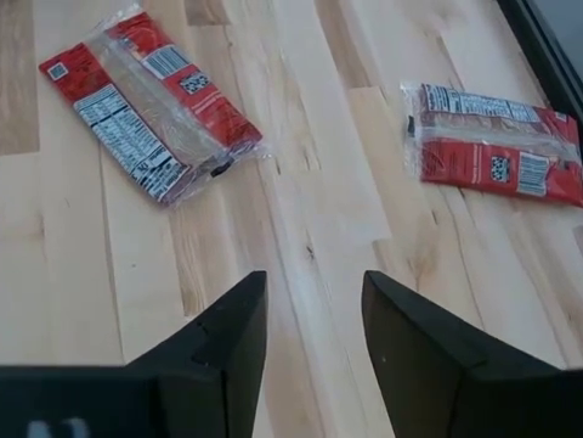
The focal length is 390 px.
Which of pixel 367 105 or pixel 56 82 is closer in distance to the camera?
pixel 56 82

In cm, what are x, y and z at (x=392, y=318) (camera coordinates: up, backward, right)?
(-2.1, -8.3, 2.1)

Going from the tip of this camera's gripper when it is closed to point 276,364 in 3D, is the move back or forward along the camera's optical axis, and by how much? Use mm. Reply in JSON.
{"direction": "forward", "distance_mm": 164}

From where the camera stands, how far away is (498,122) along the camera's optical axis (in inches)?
14.77

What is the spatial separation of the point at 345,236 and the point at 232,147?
115mm

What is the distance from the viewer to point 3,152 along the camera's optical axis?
11.46 inches

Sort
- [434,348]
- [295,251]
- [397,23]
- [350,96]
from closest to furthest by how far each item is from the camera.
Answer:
[434,348] → [295,251] → [350,96] → [397,23]

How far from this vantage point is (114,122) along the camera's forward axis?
304 millimetres

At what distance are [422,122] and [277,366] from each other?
0.251 m

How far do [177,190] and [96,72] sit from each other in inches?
4.87

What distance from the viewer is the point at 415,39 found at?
0.420m

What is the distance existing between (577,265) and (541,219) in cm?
5.0

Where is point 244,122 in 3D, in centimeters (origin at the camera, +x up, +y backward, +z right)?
(8.0, -32.4, -3.9)

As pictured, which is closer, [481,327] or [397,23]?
[481,327]

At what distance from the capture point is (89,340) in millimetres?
257

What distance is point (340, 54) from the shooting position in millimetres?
393

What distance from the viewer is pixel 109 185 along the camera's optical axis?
298 millimetres

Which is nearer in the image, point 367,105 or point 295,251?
point 295,251

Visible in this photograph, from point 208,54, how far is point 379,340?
33.9 centimetres

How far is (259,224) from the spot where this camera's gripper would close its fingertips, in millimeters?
205

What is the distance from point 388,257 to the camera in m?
0.322

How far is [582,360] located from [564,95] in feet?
0.853

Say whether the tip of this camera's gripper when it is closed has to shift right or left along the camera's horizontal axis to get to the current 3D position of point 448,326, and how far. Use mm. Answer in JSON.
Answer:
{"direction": "right", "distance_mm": 22}

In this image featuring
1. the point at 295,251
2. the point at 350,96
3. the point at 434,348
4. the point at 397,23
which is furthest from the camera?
the point at 397,23

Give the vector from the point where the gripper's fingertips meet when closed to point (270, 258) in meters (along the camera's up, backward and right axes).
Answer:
(-0.011, -0.193, -0.024)

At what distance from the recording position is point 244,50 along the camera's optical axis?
372mm

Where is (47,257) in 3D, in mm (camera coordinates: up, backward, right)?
(-27, -271, -172)
